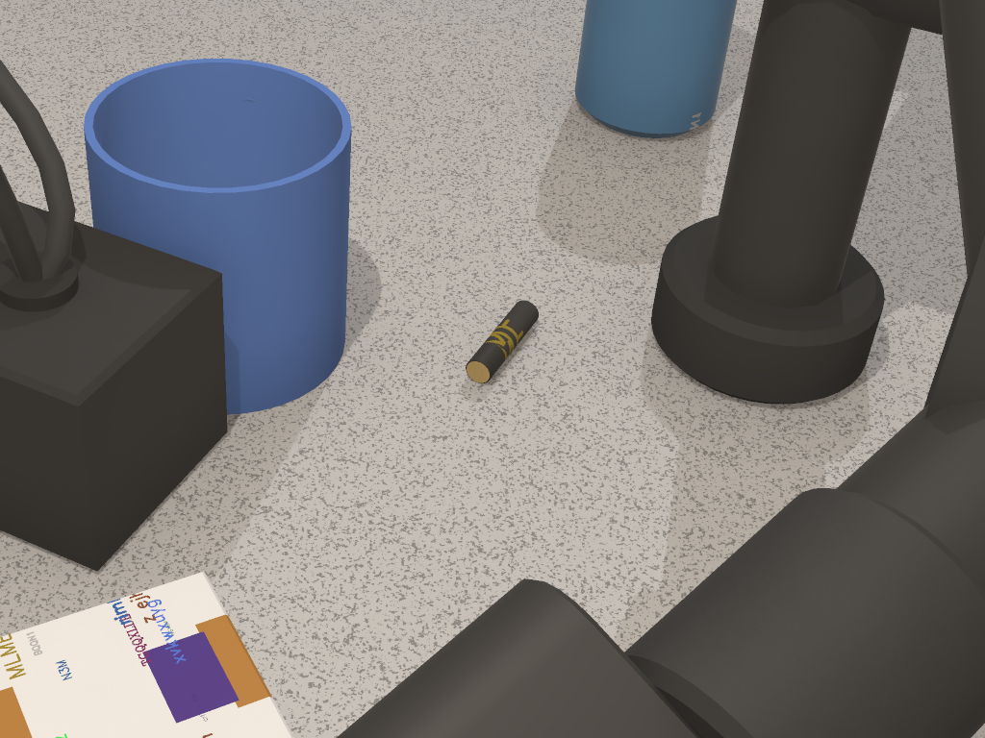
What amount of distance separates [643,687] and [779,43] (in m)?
0.28

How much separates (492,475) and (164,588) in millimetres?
178

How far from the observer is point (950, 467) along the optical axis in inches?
12.32

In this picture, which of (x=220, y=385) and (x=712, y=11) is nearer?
(x=220, y=385)

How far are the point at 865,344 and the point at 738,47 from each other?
0.920 ft

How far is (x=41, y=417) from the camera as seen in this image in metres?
0.44

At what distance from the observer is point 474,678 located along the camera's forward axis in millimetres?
286

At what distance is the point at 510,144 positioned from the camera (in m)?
0.70

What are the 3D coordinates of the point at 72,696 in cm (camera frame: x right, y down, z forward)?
(-9.5, 7.4, 34.5)

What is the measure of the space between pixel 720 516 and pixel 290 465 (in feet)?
0.49

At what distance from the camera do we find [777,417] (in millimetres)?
566

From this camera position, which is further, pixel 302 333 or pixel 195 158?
pixel 195 158

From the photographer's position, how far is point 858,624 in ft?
0.94

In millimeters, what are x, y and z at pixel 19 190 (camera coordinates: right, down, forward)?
(-199, -75, 640)

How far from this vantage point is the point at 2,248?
48.6 centimetres

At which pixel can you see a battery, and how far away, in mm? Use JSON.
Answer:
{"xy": [502, 342], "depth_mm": 571}

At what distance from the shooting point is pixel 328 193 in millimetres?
510

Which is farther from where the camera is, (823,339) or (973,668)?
(823,339)
